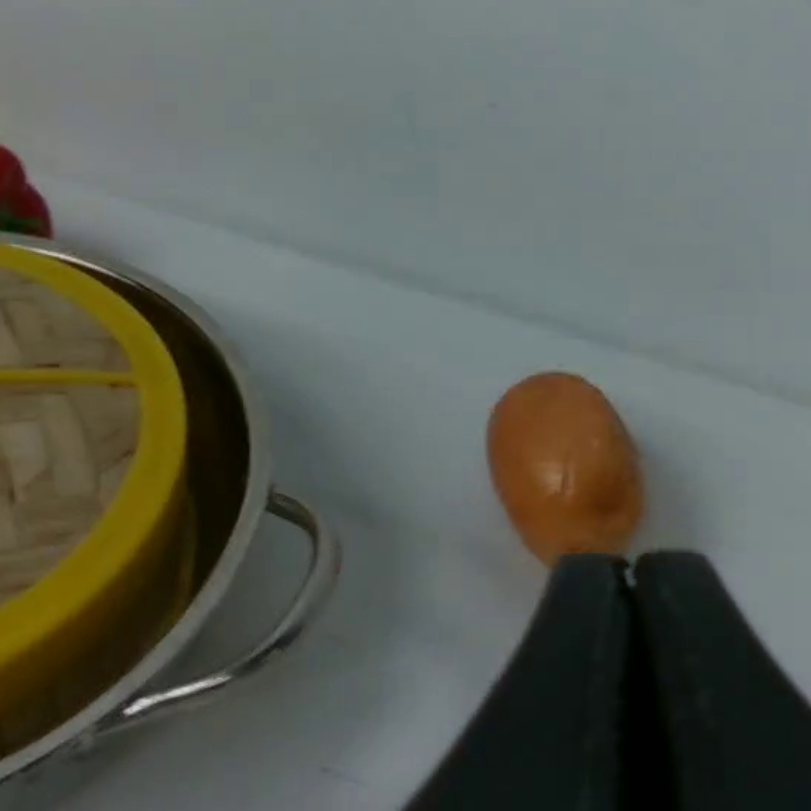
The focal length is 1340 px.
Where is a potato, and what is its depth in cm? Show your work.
Pixel: (561, 448)
Edge pixels: (492, 477), (636, 453)
Span in the image = √((636 - 492)² + (477 - 453)²) = 146 px
Actual span ≈ 5.8 cm
Depth = focal length · actual span / span in the image = 1340 · 5.8 / 146 = 53.2 cm
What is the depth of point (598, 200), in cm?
63.0
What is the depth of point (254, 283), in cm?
68.0
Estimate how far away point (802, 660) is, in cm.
52.6
